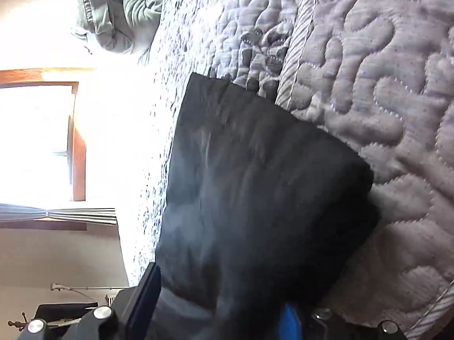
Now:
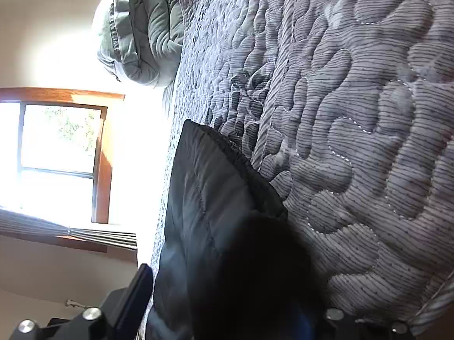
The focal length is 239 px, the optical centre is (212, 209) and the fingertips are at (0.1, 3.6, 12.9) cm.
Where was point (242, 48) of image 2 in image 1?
[253, 6]
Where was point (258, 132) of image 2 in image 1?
[278, 88]
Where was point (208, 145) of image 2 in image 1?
[239, 94]
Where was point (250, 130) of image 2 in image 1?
[268, 87]
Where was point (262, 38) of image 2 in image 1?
out of view
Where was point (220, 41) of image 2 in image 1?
[221, 0]
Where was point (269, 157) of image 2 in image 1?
[296, 112]
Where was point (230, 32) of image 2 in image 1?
out of view
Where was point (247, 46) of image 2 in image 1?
[259, 4]
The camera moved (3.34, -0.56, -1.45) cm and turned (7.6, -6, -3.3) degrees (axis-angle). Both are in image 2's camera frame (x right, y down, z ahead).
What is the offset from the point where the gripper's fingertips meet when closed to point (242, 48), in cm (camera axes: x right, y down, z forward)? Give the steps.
Match in image 1: (253, 6)
Lens distortion: too large to triangulate
Depth: about 17.6 cm
Right of the camera: about 2.7 cm
Down from the camera: about -14.4 cm
From the fingertips = (right, down, depth) - fingertips = (2.7, -14.4, 17.6) - (0.1, 3.6, 12.9) = (2.6, -18.0, 4.7) cm
Between the fingers? no
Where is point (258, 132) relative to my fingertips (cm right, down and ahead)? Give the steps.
Match in image 1: (278, 88)
Lens distortion: too large to triangulate
Depth: about 15.7 cm
Right of the camera: about 3.2 cm
Down from the camera: about -5.4 cm
From the fingertips = (right, down, depth) - fingertips = (3.2, -5.4, 15.7) - (0.1, 3.6, 12.9) = (3.1, -9.0, 2.8) cm
Between the fingers? no
